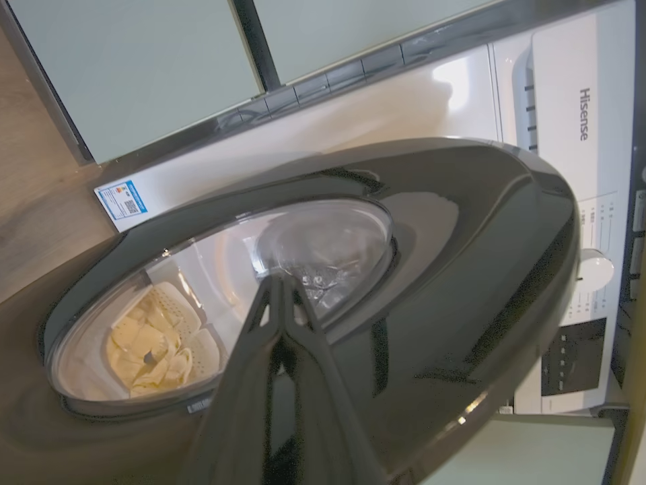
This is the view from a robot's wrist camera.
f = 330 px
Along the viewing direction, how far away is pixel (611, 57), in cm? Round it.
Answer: About 35 centimeters.
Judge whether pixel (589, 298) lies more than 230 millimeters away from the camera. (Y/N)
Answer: Y.
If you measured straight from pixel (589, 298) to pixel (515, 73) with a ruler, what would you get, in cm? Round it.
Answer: Looks like 31 centimeters.
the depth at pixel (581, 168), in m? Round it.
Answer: 0.40 meters or so.
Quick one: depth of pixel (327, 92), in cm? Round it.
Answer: It's roughly 42 centimeters from the lens.
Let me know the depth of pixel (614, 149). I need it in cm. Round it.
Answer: Its depth is about 39 centimeters.
